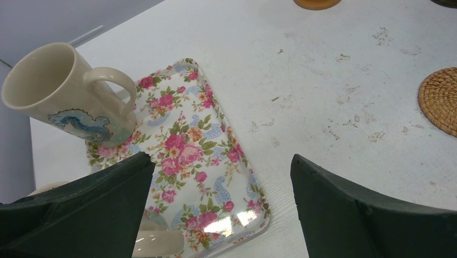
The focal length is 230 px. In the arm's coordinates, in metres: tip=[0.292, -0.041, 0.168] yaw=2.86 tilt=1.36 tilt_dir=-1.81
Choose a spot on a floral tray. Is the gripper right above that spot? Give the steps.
Floral tray: at (207, 196)
Where the gripper would land: (248, 202)
Offset right in the image ~ -0.053 m
Offset up in the image ~ 0.008 m
Image right, in the arm's axes = (cos(yaw), sin(yaw)) = (cos(2.86), sin(2.86)) = (-0.961, 0.278)
Image up, in the arm's axes = (-sin(yaw), cos(yaw)) = (-0.278, -0.961)
Move = offset right * image right + offset up * image up = -0.053 * (-0.961, 0.278) + 0.008 * (-0.278, -0.961) = (0.049, -0.022) m
Target = tip + move = (0.292, -0.041) + (0.049, -0.022) = (0.341, -0.063) m
Distance to move = sqrt(0.049**2 + (-0.022)**2) = 0.054 m
Lined up (within 0.02 m)? 0.054 >= 0.02, so no
